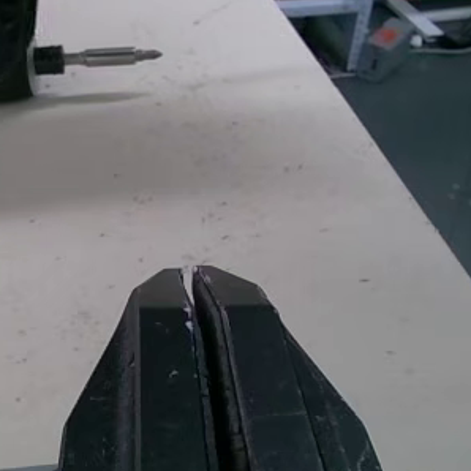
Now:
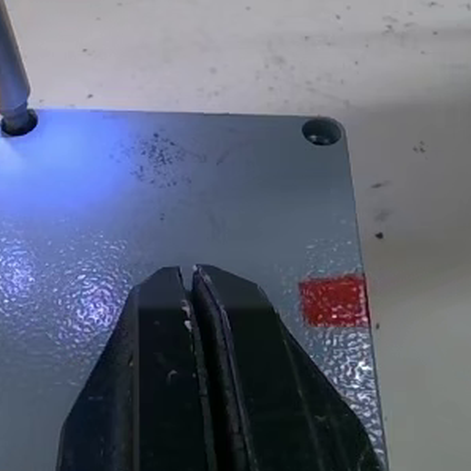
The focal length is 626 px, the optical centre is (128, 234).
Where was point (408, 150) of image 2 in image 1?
hidden
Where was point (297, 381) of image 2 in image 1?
on the gripper
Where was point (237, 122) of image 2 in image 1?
out of view
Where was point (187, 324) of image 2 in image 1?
on the gripper
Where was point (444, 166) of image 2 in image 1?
hidden
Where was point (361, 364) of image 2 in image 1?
out of view
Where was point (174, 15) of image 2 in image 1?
out of view
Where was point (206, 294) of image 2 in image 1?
on the gripper
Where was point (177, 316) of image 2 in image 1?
on the gripper
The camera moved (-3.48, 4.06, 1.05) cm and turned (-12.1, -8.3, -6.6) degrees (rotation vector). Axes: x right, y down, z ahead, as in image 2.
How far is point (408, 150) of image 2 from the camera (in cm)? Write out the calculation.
Match in image 1: hidden, so can't triangulate
Depth: about 18.7 cm
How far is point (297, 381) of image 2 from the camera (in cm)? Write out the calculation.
Match in image 1: it moves with the camera, so can't triangulate
Depth: about 6.8 cm
